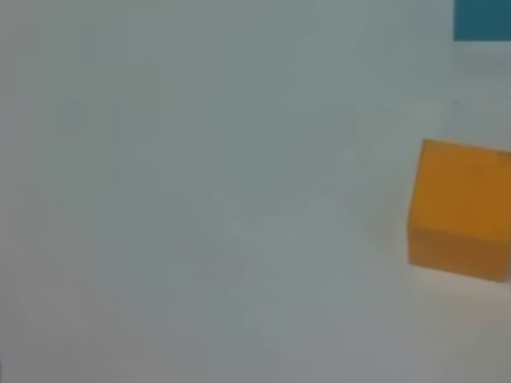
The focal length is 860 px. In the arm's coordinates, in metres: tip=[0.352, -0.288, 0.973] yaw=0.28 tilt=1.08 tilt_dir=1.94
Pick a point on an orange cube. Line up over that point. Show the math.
Orange cube: at (464, 210)
Where the gripper would land: below the image
Gap right in the image ≈ 0.045 m
Gap up in the image ≈ 0.125 m
Image right, in the arm's axes = (cos(yaw), sin(yaw)) = (cos(0.28), sin(0.28)) = (0.961, 0.276)
Image up, in the arm's axes = (-sin(yaw), cos(yaw)) = (-0.276, 0.961)
Move = gap right * image right + gap up * image up = 0.045 * (0.961, 0.276) + 0.125 * (-0.276, 0.961) = (0.009, 0.133) m
Goal = tip + move = (0.352, -0.288) + (0.009, 0.133) = (0.361, -0.155) m
Distance to move = sqrt(0.009^2 + 0.133^2) = 0.133 m
Lined up already (within 0.02 m)? 0.133 >= 0.02, so no
